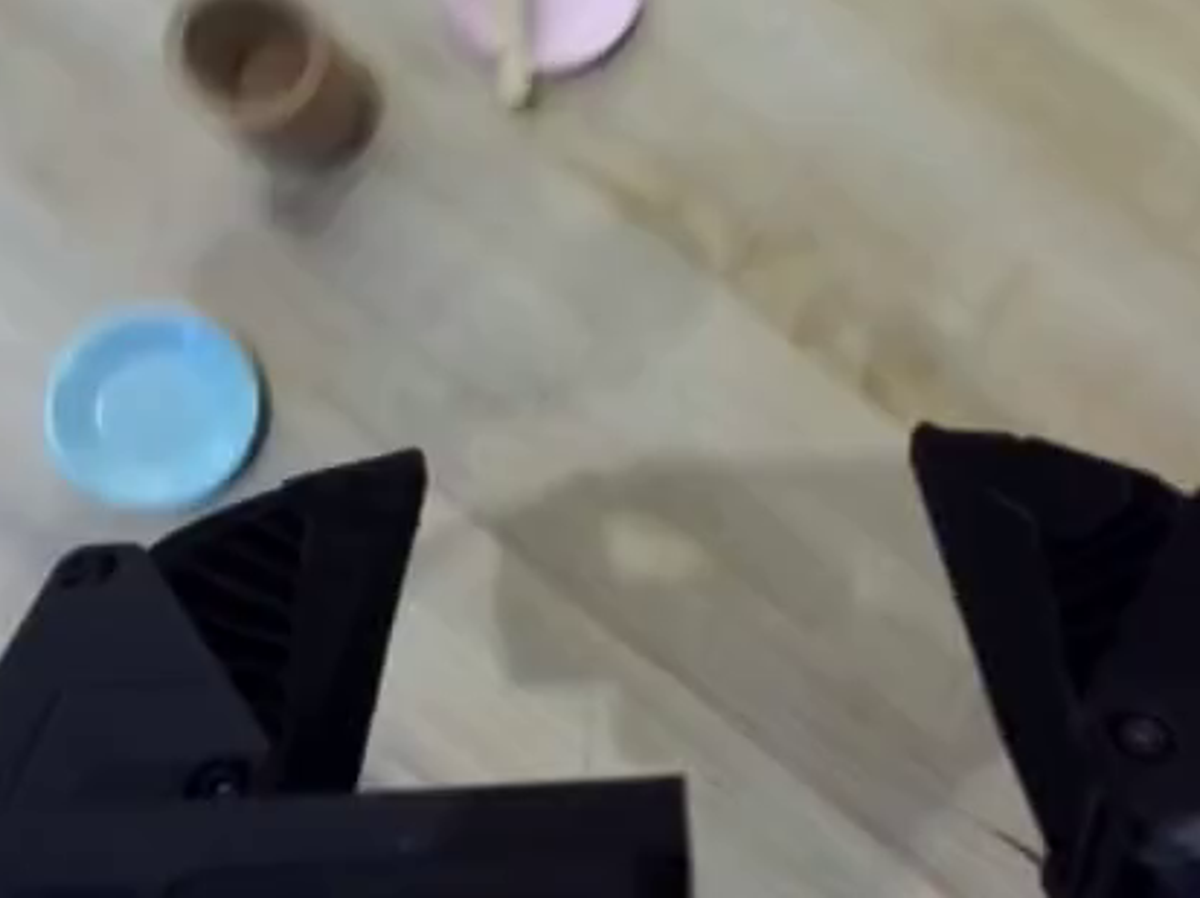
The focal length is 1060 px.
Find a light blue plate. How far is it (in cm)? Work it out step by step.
Location: (155, 387)
Endpoints: (47, 408), (260, 408)
Span in the image = 260 - 47 = 213 px
Physical span: about 8.0 cm
Distance = focal length * physical span / span in the image = 1060 * 8.0 / 213 = 39.8 cm
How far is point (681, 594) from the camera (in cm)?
41.8
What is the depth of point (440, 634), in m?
0.41
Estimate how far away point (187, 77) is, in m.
0.37
